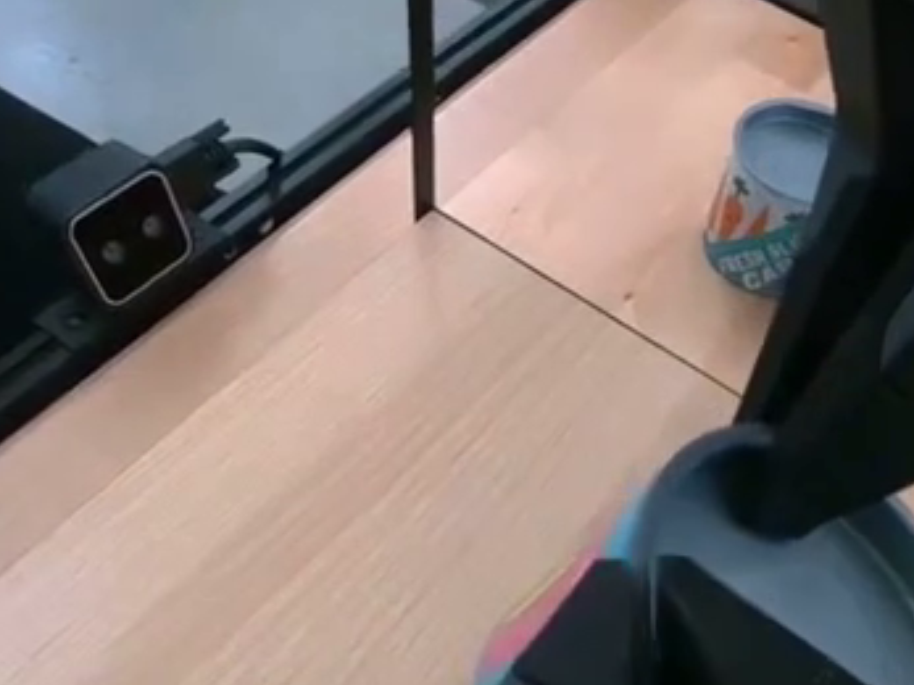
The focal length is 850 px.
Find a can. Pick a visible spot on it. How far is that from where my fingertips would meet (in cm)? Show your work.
Where the fingertips would meet: at (652, 600), depth ≈ 10.9 cm
Can: at (780, 135), depth ≈ 36.4 cm
Forward = object depth - fingertip depth = 36.4 - 10.9 = 25.5 cm
Right of the fingertips ≈ 8.0 cm
Down from the fingertips ≈ -15.7 cm
Total distance = √(forward² + right² + down²) = √(25.5² + 8.0² + (-15.7)²) = 31.0 cm
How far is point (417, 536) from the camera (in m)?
0.261
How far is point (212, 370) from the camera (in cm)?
34.0
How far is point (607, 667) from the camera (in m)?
0.072
